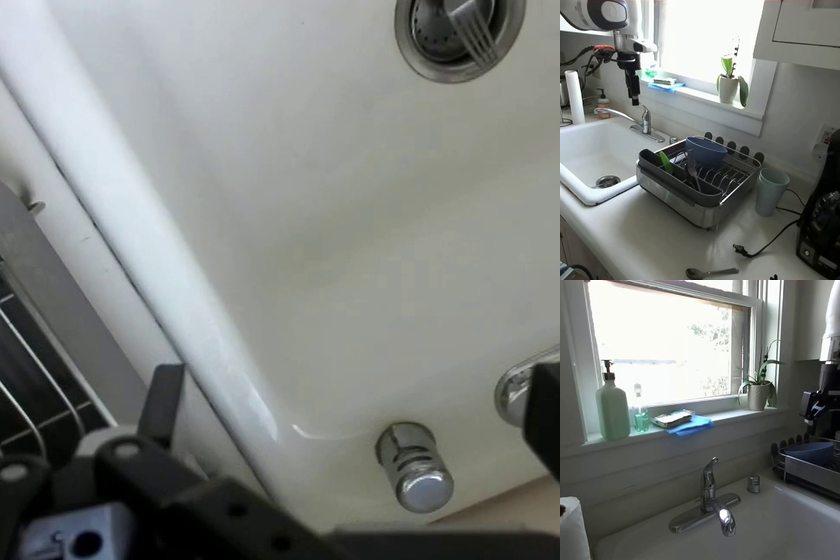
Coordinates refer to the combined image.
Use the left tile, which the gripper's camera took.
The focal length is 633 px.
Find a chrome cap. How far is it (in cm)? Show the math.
Location: (416, 468)
Endpoints: (393, 422), (435, 511)
Size in the image = √((435 - 393)² + (511 - 422)²) = 98 px
Actual size ≈ 6.6 cm
Distance = focal length · actual size / size in the image = 633 · 6.6 / 98 = 42.6 cm
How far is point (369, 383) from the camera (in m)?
0.46
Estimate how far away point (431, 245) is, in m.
0.57
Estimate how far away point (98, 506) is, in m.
0.11
